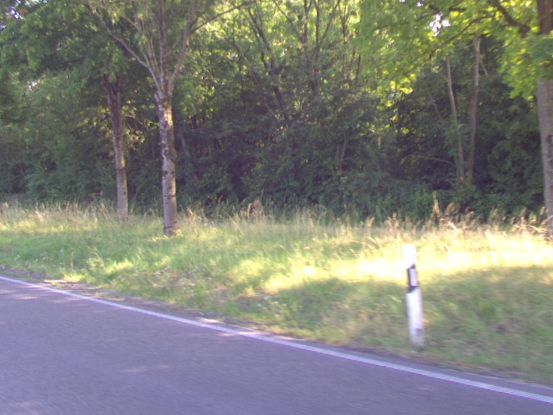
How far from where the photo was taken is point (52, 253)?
14.4 meters

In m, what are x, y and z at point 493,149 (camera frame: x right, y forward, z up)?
(8.70, 23.78, 2.25)

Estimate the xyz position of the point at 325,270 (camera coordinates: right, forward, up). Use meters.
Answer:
(0.86, 10.43, -1.07)

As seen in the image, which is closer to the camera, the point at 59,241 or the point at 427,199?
the point at 59,241

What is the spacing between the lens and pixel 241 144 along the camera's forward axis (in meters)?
29.0

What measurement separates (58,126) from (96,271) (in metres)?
30.5

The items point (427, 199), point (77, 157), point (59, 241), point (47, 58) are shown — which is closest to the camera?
point (59, 241)

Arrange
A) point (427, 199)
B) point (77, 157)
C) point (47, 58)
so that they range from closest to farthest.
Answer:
point (47, 58) < point (427, 199) < point (77, 157)

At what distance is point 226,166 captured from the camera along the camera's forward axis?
91.9 ft

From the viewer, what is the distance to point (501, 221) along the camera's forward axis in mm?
20963

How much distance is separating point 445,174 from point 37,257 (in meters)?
18.2

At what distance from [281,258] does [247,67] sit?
1935 cm

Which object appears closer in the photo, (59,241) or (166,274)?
(166,274)

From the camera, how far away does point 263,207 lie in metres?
26.4

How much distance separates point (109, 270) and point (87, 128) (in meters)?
22.0

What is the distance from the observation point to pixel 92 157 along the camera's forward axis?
114 feet

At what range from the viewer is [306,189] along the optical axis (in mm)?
26304

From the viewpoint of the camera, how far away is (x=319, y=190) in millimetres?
25113

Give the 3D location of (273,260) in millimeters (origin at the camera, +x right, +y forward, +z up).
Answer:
(-47, 11663, -986)

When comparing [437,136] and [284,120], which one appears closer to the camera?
[437,136]

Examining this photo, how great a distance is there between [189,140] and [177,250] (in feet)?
51.8

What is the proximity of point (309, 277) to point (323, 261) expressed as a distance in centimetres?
147

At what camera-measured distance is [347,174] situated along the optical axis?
2466 centimetres
